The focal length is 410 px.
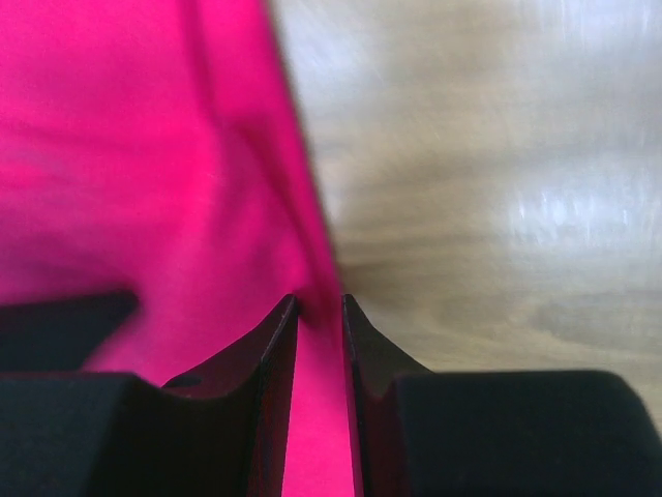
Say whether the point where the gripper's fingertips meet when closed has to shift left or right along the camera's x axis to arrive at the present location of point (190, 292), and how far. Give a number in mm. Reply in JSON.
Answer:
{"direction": "left", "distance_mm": 52}

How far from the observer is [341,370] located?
0.17 metres

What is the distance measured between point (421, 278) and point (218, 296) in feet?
0.26

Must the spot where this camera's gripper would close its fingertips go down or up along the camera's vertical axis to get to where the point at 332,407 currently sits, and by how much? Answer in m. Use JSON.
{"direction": "down", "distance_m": 0.049}

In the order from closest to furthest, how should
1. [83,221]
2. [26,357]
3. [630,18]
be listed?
[630,18]
[26,357]
[83,221]

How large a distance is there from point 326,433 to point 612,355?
0.391 feet

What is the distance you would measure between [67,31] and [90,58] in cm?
1.1

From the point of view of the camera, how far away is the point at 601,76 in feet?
0.36

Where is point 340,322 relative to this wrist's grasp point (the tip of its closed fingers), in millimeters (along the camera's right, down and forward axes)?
(9, 9, 11)

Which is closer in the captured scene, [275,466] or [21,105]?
[275,466]

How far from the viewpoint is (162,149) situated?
0.477ft

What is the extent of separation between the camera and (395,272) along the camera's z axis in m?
0.15

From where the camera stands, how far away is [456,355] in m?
0.16

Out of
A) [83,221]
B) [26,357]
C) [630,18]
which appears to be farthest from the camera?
[83,221]

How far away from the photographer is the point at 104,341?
0.16 meters

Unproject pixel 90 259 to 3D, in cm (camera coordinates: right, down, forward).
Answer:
(-10.1, 0.4, 16.7)

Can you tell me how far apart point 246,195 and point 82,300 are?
7.6 centimetres

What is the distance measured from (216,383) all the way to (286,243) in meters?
0.08

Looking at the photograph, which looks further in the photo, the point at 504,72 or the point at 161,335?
the point at 161,335

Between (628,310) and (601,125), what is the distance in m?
0.06

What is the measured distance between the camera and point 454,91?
119 millimetres

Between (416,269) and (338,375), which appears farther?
(338,375)

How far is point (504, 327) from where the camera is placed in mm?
147

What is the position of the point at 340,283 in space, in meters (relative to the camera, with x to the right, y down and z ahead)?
(0.003, 0.012, 0.156)

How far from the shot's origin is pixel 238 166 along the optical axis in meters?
0.14

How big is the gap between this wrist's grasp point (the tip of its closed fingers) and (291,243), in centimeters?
2.4

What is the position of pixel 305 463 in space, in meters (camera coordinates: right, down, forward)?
(-0.013, 0.101, 0.192)
